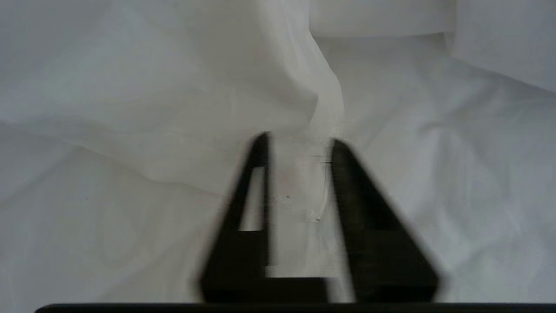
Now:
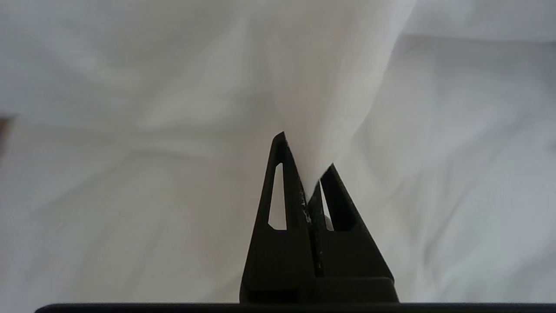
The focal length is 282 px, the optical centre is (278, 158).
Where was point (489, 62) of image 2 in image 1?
[368, 53]
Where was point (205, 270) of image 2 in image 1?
[139, 244]
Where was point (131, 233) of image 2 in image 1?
[78, 217]
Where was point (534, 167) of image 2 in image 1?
[404, 145]
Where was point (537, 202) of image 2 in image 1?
[406, 176]
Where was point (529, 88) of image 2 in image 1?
[400, 76]
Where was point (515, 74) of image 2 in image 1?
[389, 63]
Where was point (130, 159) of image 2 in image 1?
[73, 155]
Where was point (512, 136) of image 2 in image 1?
[386, 119]
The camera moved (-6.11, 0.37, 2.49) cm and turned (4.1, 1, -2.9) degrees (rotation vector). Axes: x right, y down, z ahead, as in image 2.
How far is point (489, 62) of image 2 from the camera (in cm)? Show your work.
Same point in image 1: (368, 53)
Lens distortion: small
Without the rotation = (368, 53) rotated by (-4.1, -1, 2.9) degrees = (365, 80)
Parallax in x = 365 − 489 = -124 px
Pixels from centre = 365 − 278 = 87 px
Depth = (focal length × move right − pixels from centre × move ahead) ÷ parallax = (282 × (-6.11) − 87 × 2.49) ÷ (-124) = (-1723.02 − 216.63) ÷ (-124) = -1939.65 ÷ (-124) = 15.6 cm
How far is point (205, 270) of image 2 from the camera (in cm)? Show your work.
Same point in image 1: (139, 244)
Lens distortion: small
Without the rotation = (139, 244) rotated by (-4.1, -1, 2.9) degrees = (125, 260)
Parallax in x = 125 − 205 = -80 px
Pixels from centre = 125 − 278 = -153 px
Depth = (focal length × move right − pixels from centre × move ahead) ÷ parallax = (282 × (-6.11) − (-153) × 2.49) ÷ (-80) = (-1723.02 − (-380.97)) ÷ (-80) = -1342.05 ÷ (-80) = 16.8 cm
